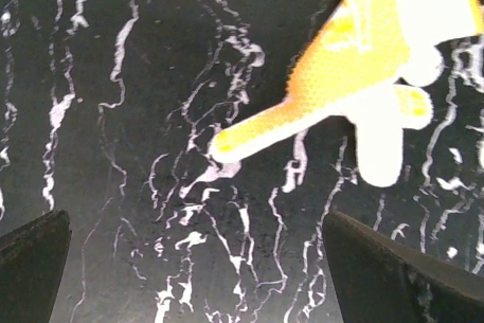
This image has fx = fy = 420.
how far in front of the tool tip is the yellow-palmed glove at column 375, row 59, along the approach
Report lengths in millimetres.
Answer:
About 143 millimetres.
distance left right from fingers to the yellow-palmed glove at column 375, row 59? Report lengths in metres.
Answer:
Right by 0.114 metres.
